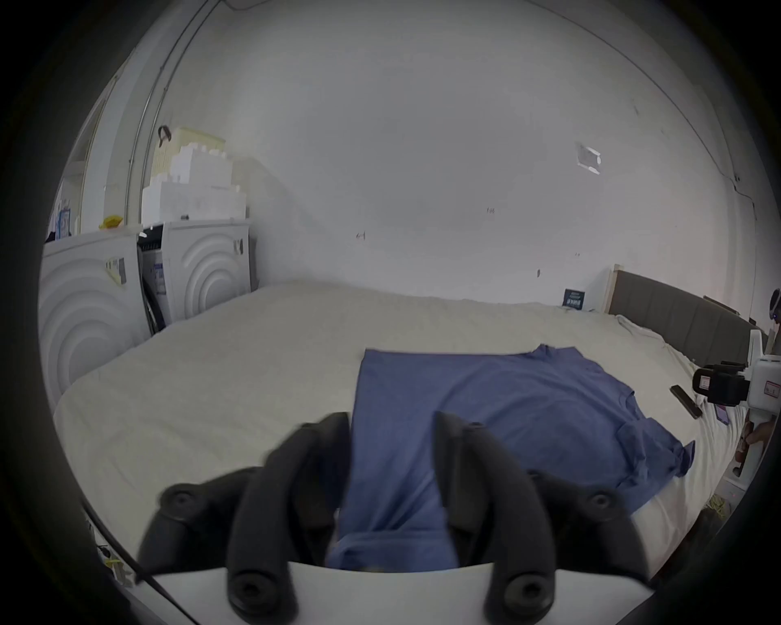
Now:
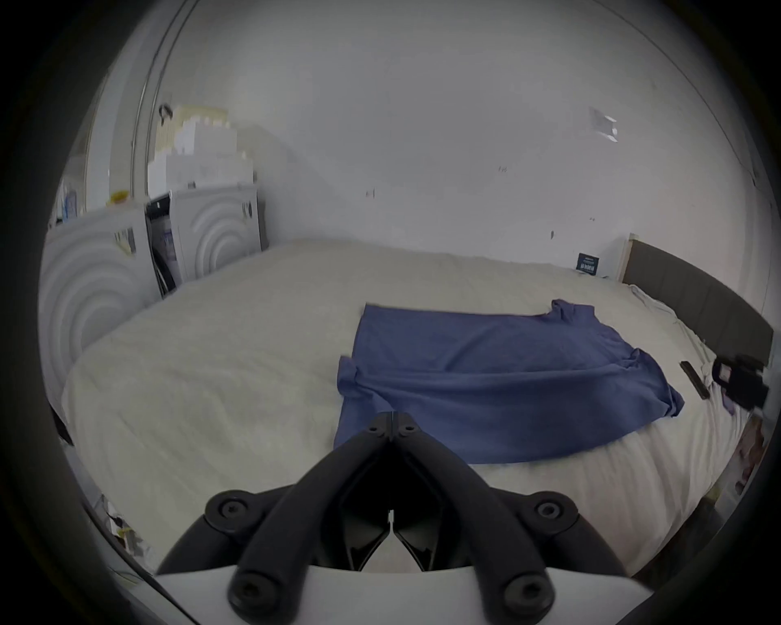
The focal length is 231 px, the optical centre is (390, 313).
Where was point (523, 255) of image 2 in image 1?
[510, 295]
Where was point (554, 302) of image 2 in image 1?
[539, 345]
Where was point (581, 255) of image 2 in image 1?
[567, 291]
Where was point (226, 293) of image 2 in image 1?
[216, 339]
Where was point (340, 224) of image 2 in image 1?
[330, 266]
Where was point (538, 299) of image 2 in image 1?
[525, 340]
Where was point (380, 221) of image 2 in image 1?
[370, 264]
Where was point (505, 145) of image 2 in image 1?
[492, 187]
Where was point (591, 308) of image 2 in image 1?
[574, 349]
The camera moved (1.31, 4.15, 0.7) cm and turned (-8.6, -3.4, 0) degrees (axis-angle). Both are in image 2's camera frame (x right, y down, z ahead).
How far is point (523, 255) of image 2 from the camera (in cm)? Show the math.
Same point in image 1: (510, 295)
Lens distortion: too large to triangulate
Depth by eye ≈ 109.5 cm
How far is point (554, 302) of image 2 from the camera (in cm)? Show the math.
Same point in image 1: (539, 345)
Lens distortion: too large to triangulate
Depth by eye ≈ 51.6 cm
